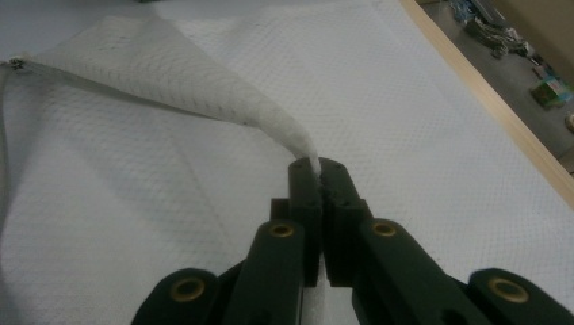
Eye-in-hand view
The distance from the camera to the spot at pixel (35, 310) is 15.0 cm.
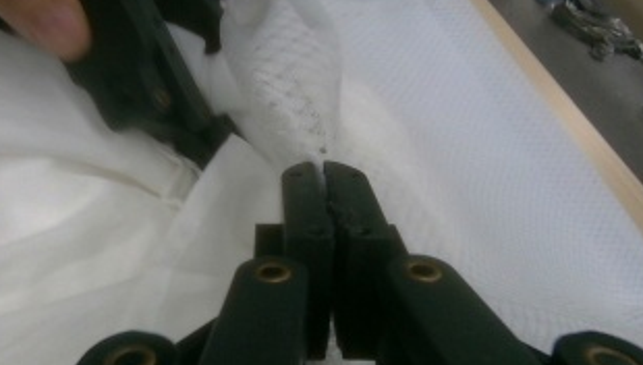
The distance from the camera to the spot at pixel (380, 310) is 7.9 cm.
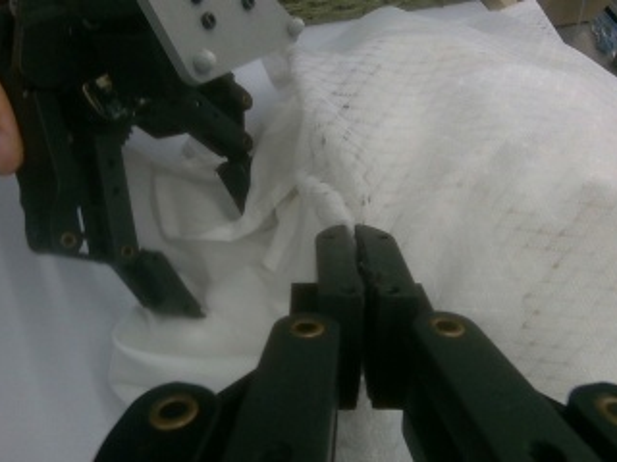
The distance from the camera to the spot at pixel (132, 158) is 24.4 cm.
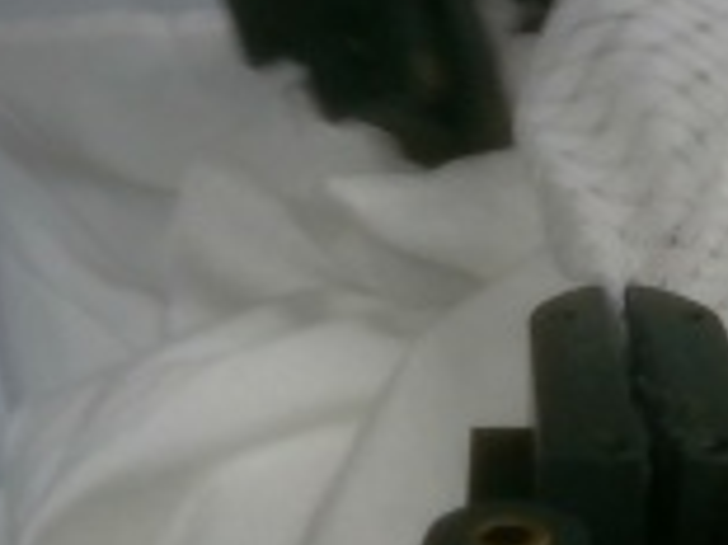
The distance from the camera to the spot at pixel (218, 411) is 21.2 cm.
